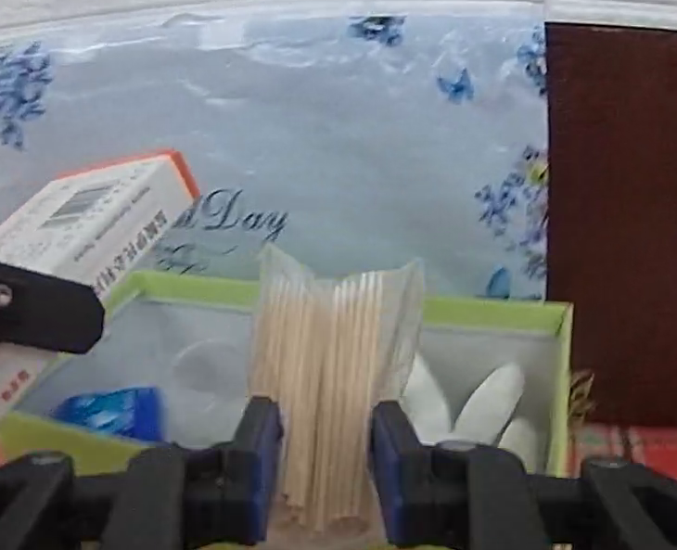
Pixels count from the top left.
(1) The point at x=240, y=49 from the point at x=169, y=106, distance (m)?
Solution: ~0.060 meters
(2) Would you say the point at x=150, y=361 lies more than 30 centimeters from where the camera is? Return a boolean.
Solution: True
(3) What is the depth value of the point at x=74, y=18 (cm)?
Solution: ~42.7 centimeters
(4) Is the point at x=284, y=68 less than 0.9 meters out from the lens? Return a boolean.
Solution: True
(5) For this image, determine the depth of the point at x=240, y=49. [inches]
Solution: ~15.1 inches
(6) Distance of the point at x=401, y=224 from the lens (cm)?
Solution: ~39.9 centimeters
